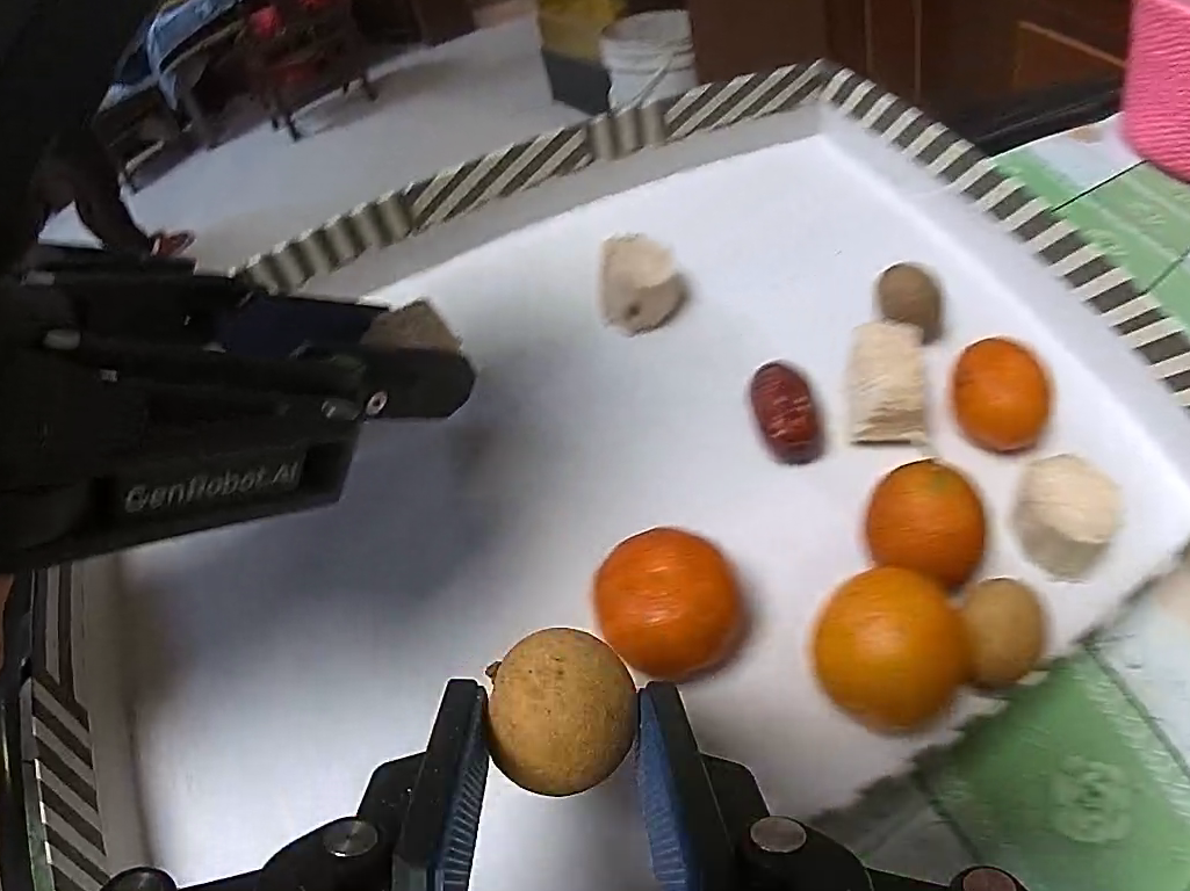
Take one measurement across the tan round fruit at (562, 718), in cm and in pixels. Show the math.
True size ≈ 2.8 cm
Opposite edges: (558, 794), (567, 627)
Size in the image = sqrt((567 - 558)^2 + (794 - 627)^2) = 167 px
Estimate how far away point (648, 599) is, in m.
0.146
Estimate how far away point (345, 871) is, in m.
0.072
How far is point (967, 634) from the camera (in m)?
0.129
